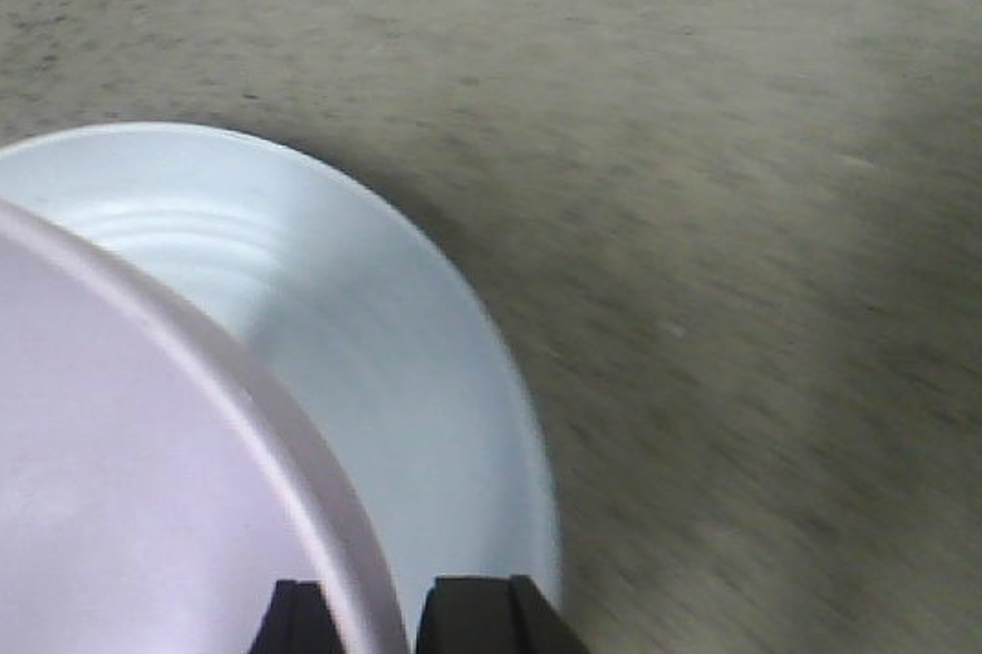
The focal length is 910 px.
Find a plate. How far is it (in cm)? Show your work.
Position in the image: (365, 343)
Endpoints: (109, 125), (561, 582)
Size in pixels = √((561 − 109)² + (582 − 125)²) = 643 px
True size ≈ 17.1 cm
Distance = focal length × true size / size in pixels = 910 × 17.1 / 643 = 24.2 cm
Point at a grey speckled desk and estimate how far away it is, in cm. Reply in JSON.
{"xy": [734, 269], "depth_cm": 24.8}
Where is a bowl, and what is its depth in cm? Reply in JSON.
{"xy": [34, 581], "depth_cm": 15.4}
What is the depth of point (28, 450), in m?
0.148
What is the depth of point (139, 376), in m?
0.132
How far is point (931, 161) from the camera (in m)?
0.250
